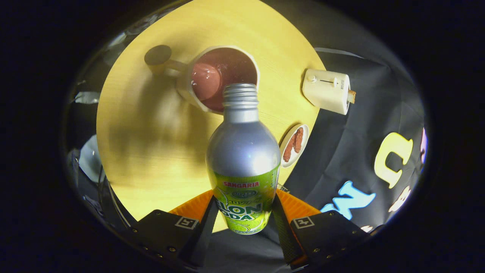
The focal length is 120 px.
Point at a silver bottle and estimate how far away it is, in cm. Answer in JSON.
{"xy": [243, 151], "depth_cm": 8.1}
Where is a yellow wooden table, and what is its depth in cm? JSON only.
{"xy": [151, 133], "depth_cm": 20.3}
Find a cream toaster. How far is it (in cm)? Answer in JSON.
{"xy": [326, 90], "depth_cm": 32.6}
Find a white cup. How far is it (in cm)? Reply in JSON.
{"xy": [218, 77], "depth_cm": 21.4}
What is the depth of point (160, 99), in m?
0.190
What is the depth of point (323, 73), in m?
0.322
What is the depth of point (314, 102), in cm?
44.7
